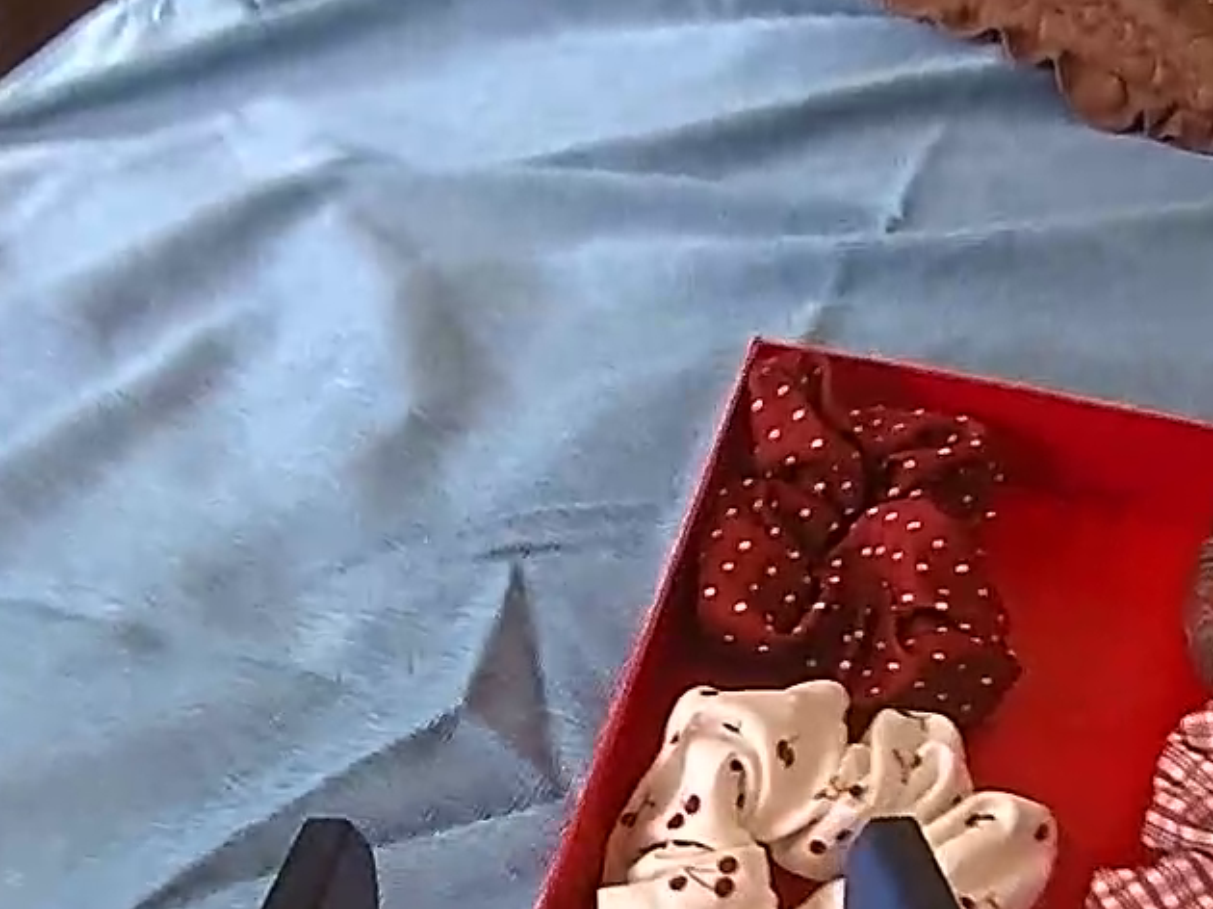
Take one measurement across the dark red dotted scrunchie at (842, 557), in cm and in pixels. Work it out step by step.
Real span ≈ 6.6 cm
Opposite edges: (715, 494), (989, 581)
Span in the image = √((989 - 715)² + (581 - 494)²) = 287 px
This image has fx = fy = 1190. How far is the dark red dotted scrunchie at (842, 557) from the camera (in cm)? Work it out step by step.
Depth = focal length · real span / span in the image = 1190 · 6.6 / 287 = 27.4 cm
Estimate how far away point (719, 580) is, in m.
0.254
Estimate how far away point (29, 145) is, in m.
0.492
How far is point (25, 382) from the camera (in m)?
0.362
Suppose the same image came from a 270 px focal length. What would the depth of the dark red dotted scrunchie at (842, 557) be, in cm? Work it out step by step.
Depth = focal length · real span / span in the image = 270 · 6.6 / 287 = 6.2 cm
